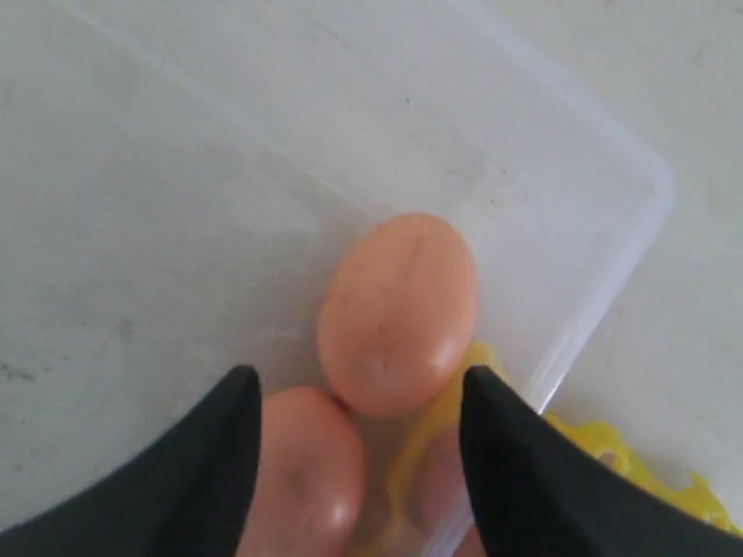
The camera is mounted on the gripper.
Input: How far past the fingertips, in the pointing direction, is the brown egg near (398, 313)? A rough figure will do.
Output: Approximately 3 centimeters
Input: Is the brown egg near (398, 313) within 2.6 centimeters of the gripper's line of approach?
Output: Yes
